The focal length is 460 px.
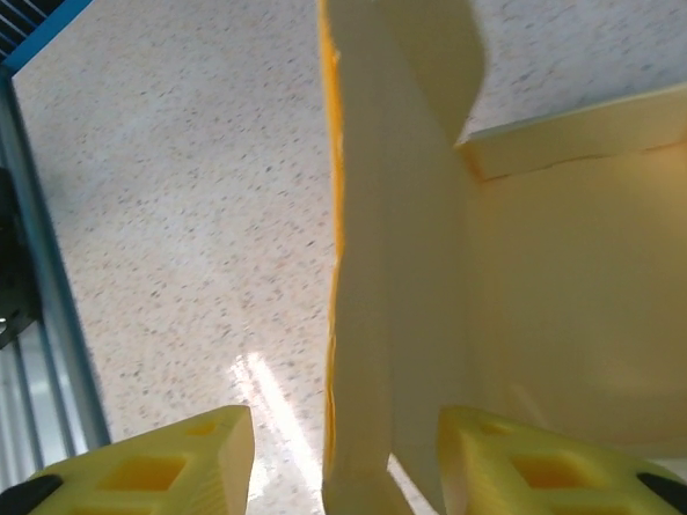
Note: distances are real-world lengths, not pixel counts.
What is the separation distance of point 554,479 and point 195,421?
6.2 centimetres

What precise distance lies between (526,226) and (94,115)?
41.6cm

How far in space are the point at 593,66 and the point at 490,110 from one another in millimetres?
61

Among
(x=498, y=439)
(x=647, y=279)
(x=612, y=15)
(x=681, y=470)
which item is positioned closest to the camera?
(x=498, y=439)

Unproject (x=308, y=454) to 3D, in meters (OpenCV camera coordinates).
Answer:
(-0.019, 0.109, 0.249)

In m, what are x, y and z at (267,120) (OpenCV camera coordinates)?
(-0.059, -0.105, 0.347)

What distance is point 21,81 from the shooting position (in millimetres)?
523

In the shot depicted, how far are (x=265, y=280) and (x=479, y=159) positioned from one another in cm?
15.1

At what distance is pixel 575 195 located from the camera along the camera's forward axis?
234 millimetres

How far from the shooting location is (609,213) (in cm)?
22.4

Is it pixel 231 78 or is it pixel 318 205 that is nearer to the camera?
pixel 318 205

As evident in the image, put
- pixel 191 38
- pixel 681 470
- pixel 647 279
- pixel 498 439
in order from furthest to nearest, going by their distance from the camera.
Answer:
pixel 191 38
pixel 647 279
pixel 681 470
pixel 498 439

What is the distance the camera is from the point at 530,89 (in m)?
0.272

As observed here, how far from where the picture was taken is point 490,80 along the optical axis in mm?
285

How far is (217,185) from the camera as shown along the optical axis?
34.4 cm

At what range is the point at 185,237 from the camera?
0.339m

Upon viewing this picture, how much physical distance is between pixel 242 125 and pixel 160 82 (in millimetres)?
124

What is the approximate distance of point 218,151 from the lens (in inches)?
14.01

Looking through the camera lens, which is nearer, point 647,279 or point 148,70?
point 647,279

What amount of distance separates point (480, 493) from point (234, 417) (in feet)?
0.143

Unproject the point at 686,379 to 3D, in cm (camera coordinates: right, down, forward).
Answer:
(14.5, 5.2, 19.2)

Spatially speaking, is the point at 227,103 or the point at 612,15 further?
the point at 227,103

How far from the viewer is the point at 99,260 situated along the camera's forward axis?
366 mm
